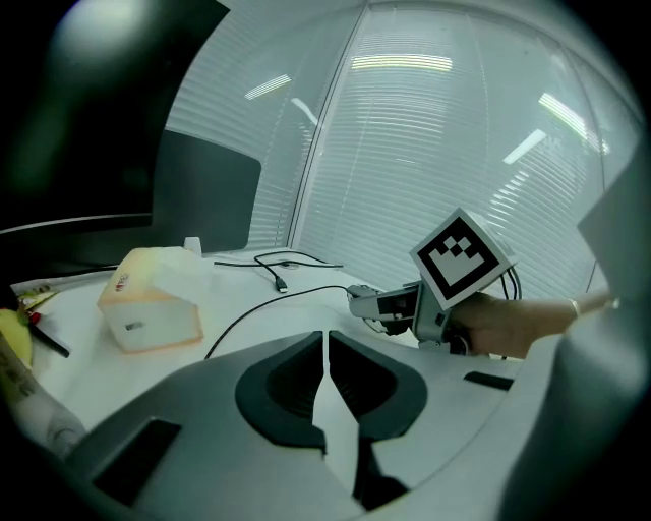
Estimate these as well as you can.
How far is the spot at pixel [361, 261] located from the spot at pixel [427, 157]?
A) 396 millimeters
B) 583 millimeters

A

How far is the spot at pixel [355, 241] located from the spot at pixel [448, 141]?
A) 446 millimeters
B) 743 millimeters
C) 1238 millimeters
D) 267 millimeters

A

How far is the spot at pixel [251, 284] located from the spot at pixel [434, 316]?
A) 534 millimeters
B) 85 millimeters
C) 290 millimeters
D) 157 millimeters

C

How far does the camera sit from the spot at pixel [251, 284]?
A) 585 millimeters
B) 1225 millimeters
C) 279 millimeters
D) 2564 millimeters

C

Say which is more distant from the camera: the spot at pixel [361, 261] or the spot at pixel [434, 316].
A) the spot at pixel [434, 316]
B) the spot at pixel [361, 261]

B

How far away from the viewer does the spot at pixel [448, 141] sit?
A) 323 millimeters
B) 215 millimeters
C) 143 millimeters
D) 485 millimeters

A

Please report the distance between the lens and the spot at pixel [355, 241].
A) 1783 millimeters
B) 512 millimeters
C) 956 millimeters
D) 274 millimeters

B

